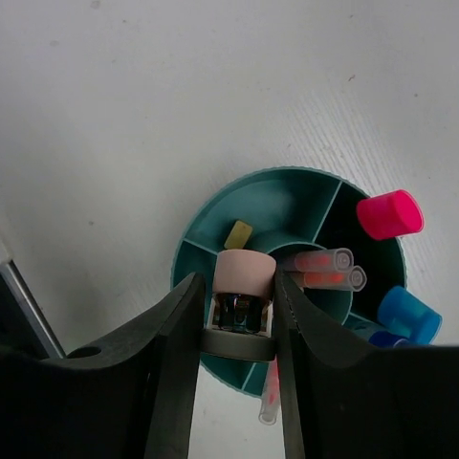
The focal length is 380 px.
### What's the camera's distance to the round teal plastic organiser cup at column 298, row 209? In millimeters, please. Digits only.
290

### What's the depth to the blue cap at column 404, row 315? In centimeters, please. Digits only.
22.1

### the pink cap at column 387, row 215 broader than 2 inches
no

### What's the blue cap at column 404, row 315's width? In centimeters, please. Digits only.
2.4

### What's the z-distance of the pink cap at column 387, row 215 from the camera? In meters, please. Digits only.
0.208

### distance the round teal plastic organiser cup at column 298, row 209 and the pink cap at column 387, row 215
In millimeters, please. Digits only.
91

